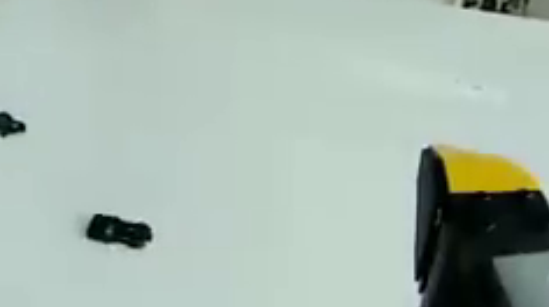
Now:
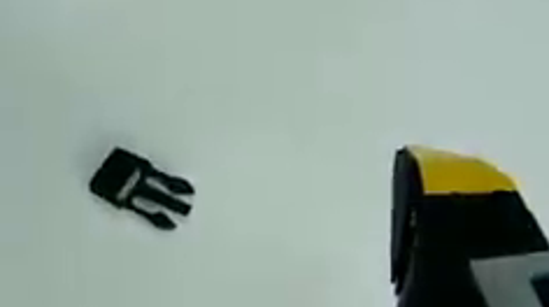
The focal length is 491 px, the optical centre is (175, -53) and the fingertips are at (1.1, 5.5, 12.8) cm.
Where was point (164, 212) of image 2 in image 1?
[134, 241]
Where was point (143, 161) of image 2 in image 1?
[114, 218]
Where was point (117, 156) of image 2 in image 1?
[98, 218]
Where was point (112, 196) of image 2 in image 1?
[101, 237]
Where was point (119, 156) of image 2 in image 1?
[99, 218]
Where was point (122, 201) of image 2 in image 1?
[109, 238]
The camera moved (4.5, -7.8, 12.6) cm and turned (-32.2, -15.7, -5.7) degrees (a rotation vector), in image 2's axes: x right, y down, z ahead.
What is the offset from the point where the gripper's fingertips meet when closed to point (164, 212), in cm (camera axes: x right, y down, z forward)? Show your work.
Match in image 1: (134, 241)
Lens distortion: too large to triangulate
Depth ≈ 14.5 cm
Right of the camera ≈ -0.4 cm
Down from the camera ≈ 8.8 cm
Offset = (right, down, depth) − fingertips = (-0.4, 8.8, 14.5) − (1.1, 5.5, 12.8) = (-1.5, 3.3, 1.7) cm
Between the fingers? no
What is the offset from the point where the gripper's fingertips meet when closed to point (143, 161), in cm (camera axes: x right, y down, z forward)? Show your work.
Match in image 1: (114, 218)
Lens distortion: too large to triangulate
Depth ≈ 15.8 cm
Right of the camera ≈ -1.1 cm
Down from the camera ≈ 7.4 cm
Offset = (right, down, depth) − fingertips = (-1.1, 7.4, 15.8) − (1.1, 5.5, 12.8) = (-2.2, 1.9, 3.0) cm
Between the fingers? no
